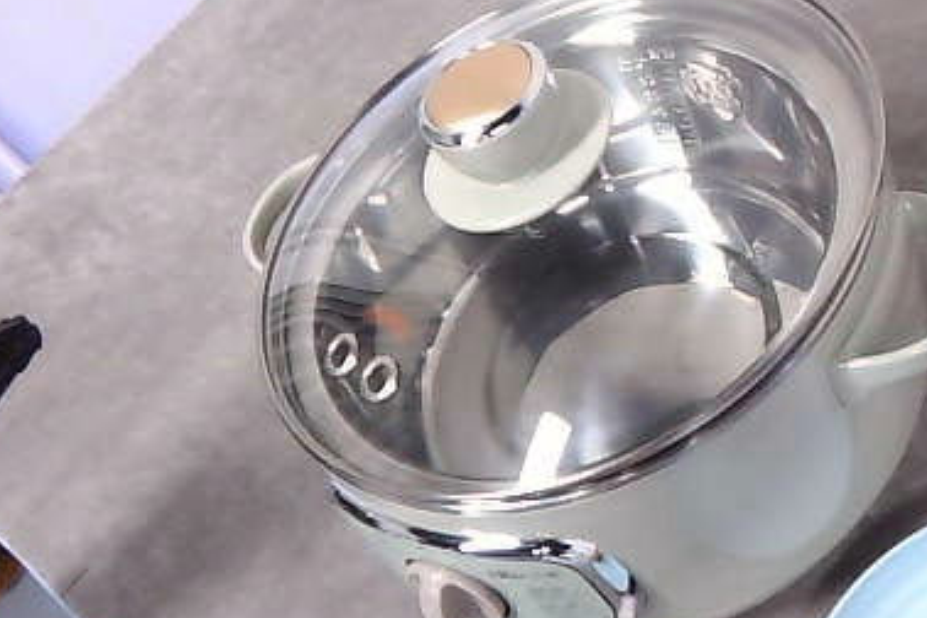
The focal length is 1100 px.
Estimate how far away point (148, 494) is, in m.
0.587
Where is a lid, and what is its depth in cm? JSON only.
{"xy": [584, 224], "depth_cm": 50.3}
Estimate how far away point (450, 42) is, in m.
0.464
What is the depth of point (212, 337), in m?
0.634
